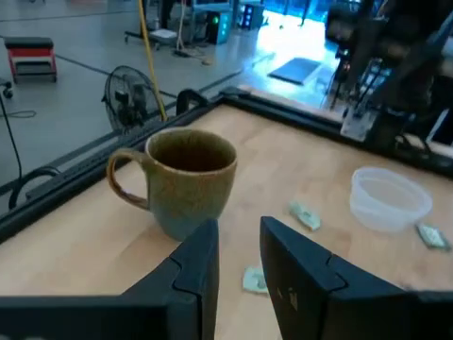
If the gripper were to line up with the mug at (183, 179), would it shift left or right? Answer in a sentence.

The side of the gripper that the mug at (183, 179) is on is the left.

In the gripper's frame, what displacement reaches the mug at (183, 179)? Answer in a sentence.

The TCP reaches the mug at (183, 179) after a tool-frame translation of 1.4 inches to the left, 2.2 inches down and 7.4 inches forward.

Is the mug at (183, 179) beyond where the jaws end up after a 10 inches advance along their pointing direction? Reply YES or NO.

NO

